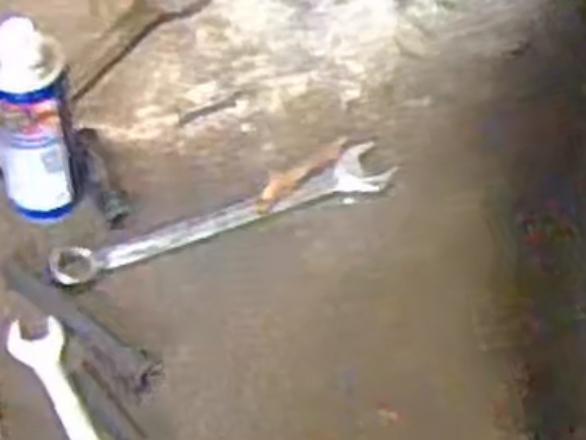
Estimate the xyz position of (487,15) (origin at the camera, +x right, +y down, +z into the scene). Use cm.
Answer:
(15.5, -16.3, 99.9)

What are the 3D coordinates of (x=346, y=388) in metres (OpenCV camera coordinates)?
(0.034, 0.107, 0.773)

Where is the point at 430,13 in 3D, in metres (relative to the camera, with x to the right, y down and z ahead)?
(0.110, -0.164, 0.998)

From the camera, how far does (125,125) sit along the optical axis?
89.7cm

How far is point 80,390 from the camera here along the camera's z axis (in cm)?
76.5

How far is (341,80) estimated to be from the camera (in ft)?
3.088

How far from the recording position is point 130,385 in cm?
77.0

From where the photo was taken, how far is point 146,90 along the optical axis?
3.027ft

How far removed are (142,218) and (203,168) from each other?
0.063 meters

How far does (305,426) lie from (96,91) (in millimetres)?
316

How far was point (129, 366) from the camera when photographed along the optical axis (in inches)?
30.60

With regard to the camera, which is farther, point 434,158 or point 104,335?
point 434,158

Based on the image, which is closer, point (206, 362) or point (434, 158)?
point (206, 362)

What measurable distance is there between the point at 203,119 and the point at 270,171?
6.8 cm

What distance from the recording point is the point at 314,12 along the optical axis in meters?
0.989

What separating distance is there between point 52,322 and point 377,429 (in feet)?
0.732

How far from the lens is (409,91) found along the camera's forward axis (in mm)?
941

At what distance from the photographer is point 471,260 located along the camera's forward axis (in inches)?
33.15

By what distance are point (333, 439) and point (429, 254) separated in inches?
6.34

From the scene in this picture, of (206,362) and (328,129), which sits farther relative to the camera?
(328,129)

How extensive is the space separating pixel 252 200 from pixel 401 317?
0.139 meters
